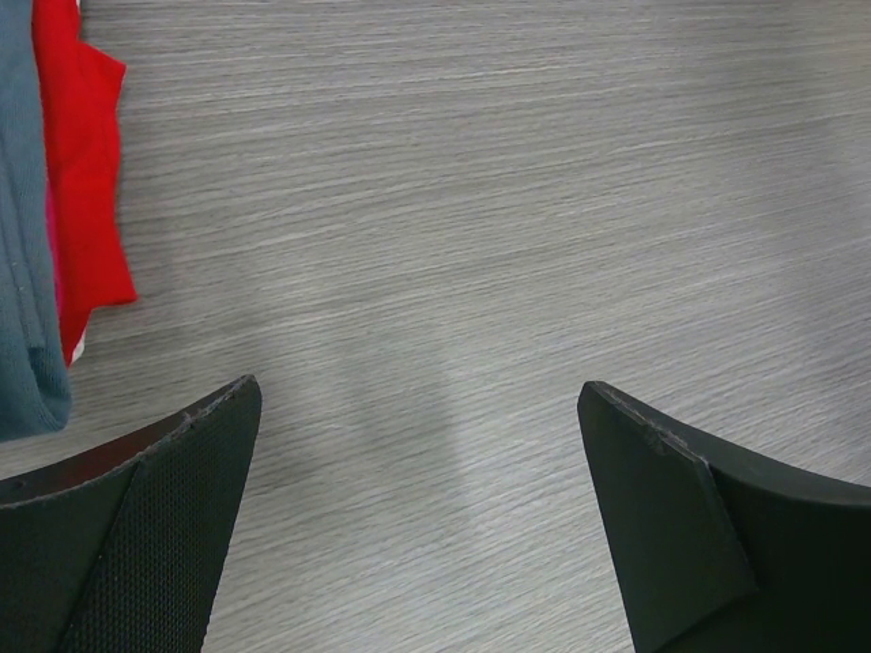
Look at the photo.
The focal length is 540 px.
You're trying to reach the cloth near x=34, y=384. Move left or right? left
